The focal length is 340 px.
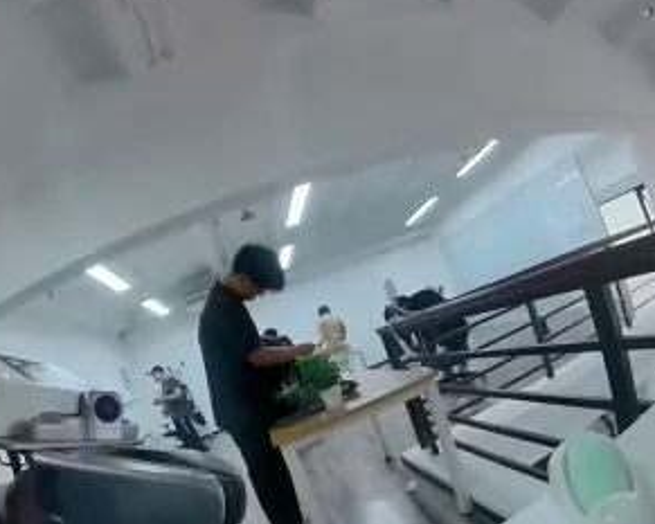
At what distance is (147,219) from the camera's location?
2.195 metres

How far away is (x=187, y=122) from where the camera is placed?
7.811 feet

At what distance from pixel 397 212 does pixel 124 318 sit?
492.0 cm

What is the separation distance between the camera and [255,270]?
5.700ft

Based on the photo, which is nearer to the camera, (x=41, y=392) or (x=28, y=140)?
(x=41, y=392)

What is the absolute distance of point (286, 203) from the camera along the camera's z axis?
186.10 inches

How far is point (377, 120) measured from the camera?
2.756 meters

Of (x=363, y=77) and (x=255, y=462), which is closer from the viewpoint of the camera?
(x=255, y=462)

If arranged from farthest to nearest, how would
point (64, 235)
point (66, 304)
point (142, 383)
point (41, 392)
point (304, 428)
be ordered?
1. point (142, 383)
2. point (66, 304)
3. point (64, 235)
4. point (304, 428)
5. point (41, 392)

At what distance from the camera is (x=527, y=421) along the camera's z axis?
1895mm

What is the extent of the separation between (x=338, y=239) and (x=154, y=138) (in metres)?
3.807

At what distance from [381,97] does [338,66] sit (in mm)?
415

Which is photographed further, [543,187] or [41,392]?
[543,187]

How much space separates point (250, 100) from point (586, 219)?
5066mm

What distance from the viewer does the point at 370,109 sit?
2.757m

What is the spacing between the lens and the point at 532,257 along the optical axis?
5.379m

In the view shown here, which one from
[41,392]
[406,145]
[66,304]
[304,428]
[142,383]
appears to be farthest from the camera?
[142,383]

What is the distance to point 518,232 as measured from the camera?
5615mm

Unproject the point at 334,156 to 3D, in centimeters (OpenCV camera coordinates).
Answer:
(5.4, -78.5, 260.9)

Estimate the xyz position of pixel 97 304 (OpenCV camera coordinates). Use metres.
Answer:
(-3.481, 0.466, 4.535)

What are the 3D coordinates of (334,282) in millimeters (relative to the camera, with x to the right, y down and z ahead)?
(113, 324, 5665)

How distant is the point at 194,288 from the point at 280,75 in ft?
12.067

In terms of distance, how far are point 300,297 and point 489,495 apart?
4.369 meters
